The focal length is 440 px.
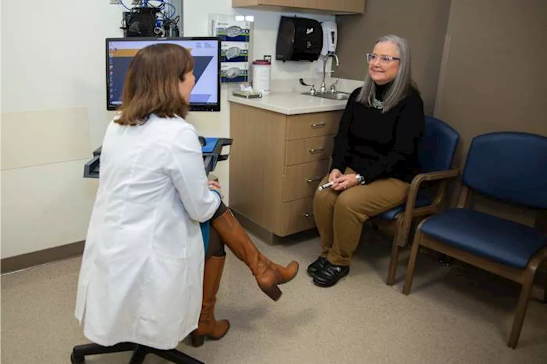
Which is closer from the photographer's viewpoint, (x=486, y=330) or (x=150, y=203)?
(x=150, y=203)

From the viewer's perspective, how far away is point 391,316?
220 centimetres

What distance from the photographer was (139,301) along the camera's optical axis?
1434mm

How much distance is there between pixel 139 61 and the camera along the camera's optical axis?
4.61ft

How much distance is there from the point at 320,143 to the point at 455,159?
815mm

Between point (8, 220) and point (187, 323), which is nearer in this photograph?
point (187, 323)

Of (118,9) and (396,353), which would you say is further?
(118,9)

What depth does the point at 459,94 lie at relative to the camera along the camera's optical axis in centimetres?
259

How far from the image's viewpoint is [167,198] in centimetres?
141

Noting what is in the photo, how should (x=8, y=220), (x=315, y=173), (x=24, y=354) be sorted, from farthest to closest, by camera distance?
(x=315, y=173), (x=8, y=220), (x=24, y=354)

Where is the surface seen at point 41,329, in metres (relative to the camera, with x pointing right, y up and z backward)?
(-1.05, -0.67, -2.00)

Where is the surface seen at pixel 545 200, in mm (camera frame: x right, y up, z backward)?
(1344, -91, -2180)

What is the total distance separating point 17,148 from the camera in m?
2.33

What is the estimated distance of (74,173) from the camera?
8.33 feet

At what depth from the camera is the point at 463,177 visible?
2.47 metres

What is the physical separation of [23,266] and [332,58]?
2.55 metres

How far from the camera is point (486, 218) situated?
7.50 ft

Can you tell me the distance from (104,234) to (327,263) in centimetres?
142

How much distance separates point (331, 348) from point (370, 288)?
0.59 m

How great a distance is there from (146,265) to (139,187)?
9.9 inches

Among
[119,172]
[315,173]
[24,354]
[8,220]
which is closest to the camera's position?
[119,172]

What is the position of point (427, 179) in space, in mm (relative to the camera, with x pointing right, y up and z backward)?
(830, 11, -2371)

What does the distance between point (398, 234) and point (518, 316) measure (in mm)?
672
